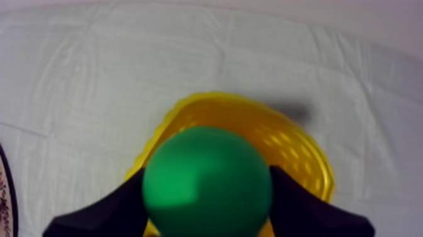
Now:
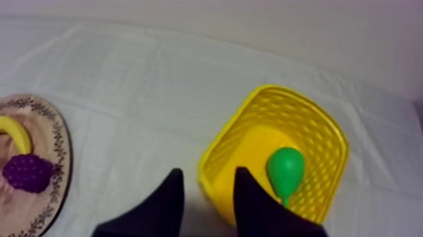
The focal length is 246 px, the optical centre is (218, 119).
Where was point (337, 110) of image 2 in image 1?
[334, 90]
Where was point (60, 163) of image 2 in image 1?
[3, 197]
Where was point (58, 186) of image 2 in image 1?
[7, 222]
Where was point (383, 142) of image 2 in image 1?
[397, 132]
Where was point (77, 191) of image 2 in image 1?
[25, 223]
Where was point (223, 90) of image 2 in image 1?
[161, 79]
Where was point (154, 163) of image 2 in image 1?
[86, 191]
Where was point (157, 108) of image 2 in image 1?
[81, 118]
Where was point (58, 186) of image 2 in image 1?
[7, 221]
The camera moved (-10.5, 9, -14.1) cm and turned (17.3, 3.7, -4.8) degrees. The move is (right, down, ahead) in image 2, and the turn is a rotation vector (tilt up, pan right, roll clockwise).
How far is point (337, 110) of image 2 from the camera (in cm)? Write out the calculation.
Match in image 1: (334, 90)
Lens distortion: too large to triangulate
Depth by eye ≈ 47.4 cm
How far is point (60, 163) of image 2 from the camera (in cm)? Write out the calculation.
Match in image 1: (3, 197)
Lens distortion: too large to triangulate
Depth by eye ≈ 33.4 cm
